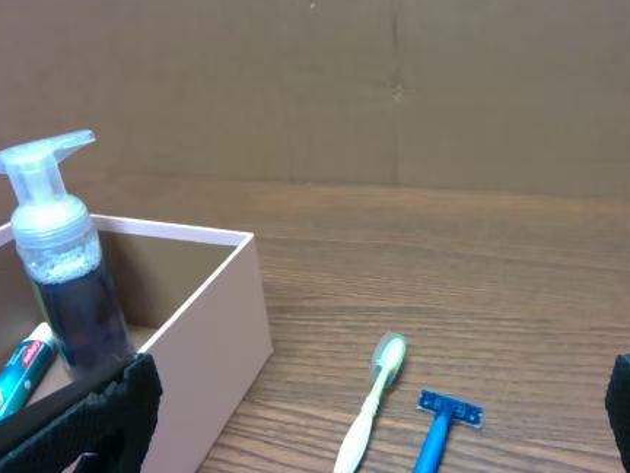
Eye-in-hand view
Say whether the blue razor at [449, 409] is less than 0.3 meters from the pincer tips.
Yes
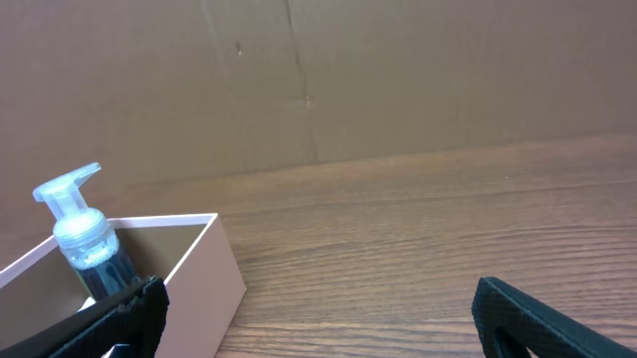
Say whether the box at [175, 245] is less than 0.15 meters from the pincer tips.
No
